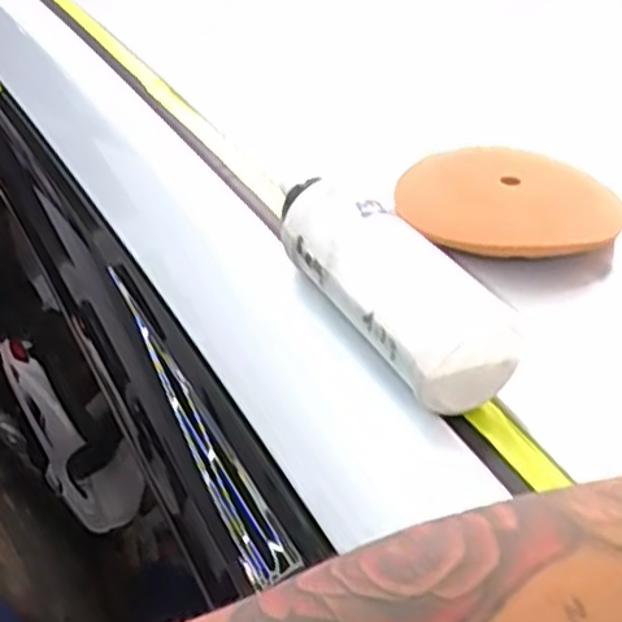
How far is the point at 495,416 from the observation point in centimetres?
41.8

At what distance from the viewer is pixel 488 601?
20.9cm

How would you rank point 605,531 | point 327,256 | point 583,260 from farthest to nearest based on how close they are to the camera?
1. point 583,260
2. point 327,256
3. point 605,531

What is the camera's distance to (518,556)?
21.9 cm

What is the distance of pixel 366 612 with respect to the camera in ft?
0.67

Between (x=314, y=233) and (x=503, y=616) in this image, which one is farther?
(x=314, y=233)

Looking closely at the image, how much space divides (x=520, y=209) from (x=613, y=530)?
36.3cm

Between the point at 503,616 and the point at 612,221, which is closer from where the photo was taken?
the point at 503,616

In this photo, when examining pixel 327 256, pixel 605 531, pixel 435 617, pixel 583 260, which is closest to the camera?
pixel 435 617

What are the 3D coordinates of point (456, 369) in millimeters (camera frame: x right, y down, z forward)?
(66, 27, 393)

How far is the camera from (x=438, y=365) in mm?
384

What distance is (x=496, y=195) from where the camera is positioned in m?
0.57

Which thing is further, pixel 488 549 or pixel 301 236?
pixel 301 236

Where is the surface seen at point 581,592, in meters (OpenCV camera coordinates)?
(0.067, 0.070, 0.214)

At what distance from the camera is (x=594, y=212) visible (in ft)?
1.79

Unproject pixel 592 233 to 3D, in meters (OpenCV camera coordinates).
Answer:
(0.176, -0.049, 0.543)

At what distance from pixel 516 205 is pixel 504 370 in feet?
0.61

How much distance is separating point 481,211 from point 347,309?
7.04 inches

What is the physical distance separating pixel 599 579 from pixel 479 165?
39.9 cm

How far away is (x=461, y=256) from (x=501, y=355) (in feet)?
0.51

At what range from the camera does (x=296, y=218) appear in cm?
47.6

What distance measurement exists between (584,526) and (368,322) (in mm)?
207

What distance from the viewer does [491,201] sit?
0.57 meters
